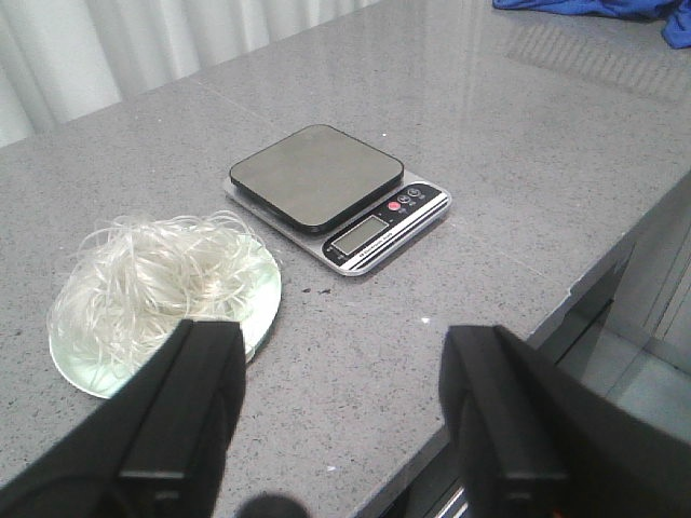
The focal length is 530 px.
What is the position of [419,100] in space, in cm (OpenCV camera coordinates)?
(9.7, -17.9, 70.6)

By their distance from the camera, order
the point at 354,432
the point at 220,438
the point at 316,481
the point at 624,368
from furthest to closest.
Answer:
the point at 624,368 > the point at 354,432 > the point at 316,481 > the point at 220,438

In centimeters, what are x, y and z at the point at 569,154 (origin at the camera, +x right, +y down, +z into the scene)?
(24.6, -8.9, 58.8)

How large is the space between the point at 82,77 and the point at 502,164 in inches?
22.04

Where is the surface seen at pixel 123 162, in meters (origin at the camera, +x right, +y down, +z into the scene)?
(-0.266, -0.087, 0.637)

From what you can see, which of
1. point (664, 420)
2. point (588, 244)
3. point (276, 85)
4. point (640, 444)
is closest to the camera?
point (640, 444)

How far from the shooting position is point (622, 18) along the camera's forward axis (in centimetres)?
87.0

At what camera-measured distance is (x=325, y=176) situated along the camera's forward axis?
52.3cm

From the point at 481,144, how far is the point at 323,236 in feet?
0.821

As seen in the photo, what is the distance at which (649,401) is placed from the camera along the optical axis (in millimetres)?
1283

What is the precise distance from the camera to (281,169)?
1.758 ft

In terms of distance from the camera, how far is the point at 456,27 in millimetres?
889

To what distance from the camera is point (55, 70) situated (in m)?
0.701

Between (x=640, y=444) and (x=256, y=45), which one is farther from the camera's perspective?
(x=256, y=45)

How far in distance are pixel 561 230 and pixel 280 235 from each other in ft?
0.871

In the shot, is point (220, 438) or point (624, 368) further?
point (624, 368)

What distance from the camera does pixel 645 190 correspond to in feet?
1.751

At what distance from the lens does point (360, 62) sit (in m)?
0.811

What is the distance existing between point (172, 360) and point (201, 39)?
81.4 centimetres

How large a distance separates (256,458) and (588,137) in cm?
49.9

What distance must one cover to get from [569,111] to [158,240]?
0.520m

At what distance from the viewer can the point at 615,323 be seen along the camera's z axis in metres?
1.373

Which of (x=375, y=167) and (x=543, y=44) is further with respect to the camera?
(x=543, y=44)
